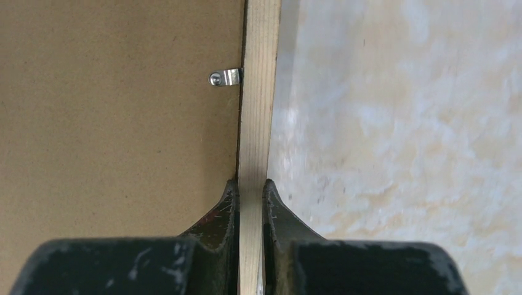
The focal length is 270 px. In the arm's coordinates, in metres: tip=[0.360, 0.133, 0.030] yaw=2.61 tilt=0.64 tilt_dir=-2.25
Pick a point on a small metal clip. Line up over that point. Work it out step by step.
Small metal clip: pixel (221, 78)
Where the gripper would land: (252, 179)
Offset right in the picture ~ -0.016 m
Offset up in the picture ~ 0.058 m
Picture right, in the arm's axes = (cos(yaw), sin(yaw)) = (cos(2.61), sin(2.61)) = (-0.862, 0.507)
Picture up, in the arm's axes = (-sin(yaw), cos(yaw)) = (-0.507, -0.862)
Move = offset right * picture right + offset up * picture up = -0.016 * (-0.862, 0.507) + 0.058 * (-0.507, -0.862) = (-0.016, -0.058) m
Target = tip + move = (0.360, 0.133) + (-0.016, -0.058) = (0.344, 0.075) m
Length of the move = sqrt((-0.016)**2 + (-0.058)**2) = 0.060 m
Lined up already (within 0.02 m)? 0.060 >= 0.02, so no
